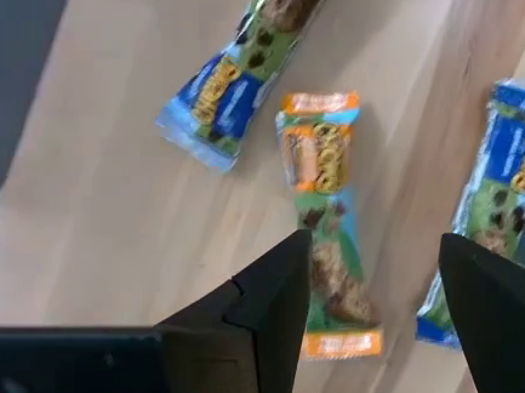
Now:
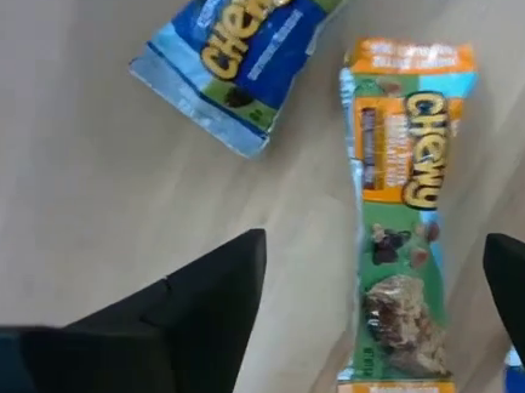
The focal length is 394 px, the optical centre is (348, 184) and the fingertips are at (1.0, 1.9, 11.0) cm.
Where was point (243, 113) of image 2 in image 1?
[218, 145]
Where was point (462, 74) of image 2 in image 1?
[350, 110]
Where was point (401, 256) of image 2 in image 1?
[320, 227]
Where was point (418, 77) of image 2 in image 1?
[323, 113]
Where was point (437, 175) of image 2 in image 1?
[335, 171]
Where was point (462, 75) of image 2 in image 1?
[350, 110]
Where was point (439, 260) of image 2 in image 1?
[350, 229]
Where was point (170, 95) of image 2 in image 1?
[175, 137]
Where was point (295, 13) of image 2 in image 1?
[243, 83]
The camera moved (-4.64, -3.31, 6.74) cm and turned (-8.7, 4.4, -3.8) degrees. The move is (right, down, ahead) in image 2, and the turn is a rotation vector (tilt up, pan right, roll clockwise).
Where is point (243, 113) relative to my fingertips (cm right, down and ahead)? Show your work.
Match in image 1: (218, 145)
Lens distortion: small
Corrected for the turn = (218, 145) rotated by (8.7, -4.4, 3.8) degrees = (184, 71)
Disparity in x = 184 - 243 = -59 px
Pixels from centre = 184 - 348 = -164 px
Depth = (focal length * move right - pixels from centre * move ahead) / disparity = (394 * (-4.64) - (-164) * 6.74) / (-59) = (-1828.16 - (-1105.36)) / (-59) = -722.8 / (-59) = 12.3 cm
Right of the camera = (x - centre x) * depth / focal length = (243 - 348) * 12.3 / 394 = -3.3 cm
Down from the camera = (y - centre y) * depth / focal length = (113 - 184) * 12.3 / 394 = -2.2 cm
From the fingertips = (right, down, depth) - fingertips = (-3.3, -2.2, 12.3) - (1.0, 1.9, 11.0) = (-4.3, -4.1, 1.3) cm
Between the fingers? no
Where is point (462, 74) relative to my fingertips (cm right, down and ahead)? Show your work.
Match in image 1: (350, 110)
Lens distortion: small
Corrected for the turn = (350, 110) rotated by (8.7, -4.4, 3.8) degrees = (326, 45)
Disparity in x = 326 - 462 = -136 px
Pixels from centre = 326 - 348 = -22 px
Depth = (focal length * move right - pixels from centre * move ahead) / disparity = (394 * (-4.64) - (-22) * 6.74) / (-136) = (-1828.16 - (-148.28)) / (-136) = -1679.88 / (-136) = 12.4 cm
Right of the camera = (x - centre x) * depth / focal length = (462 - 348) * 12.4 / 394 = 3.6 cm
Down from the camera = (y - centre y) * depth / focal length = (74 - 184) * 12.4 / 394 = -3.5 cm
From the fingertips = (right, down, depth) - fingertips = (3.6, -3.5, 12.4) - (1.0, 1.9, 11.0) = (2.6, -5.4, 1.4) cm
Between the fingers? no
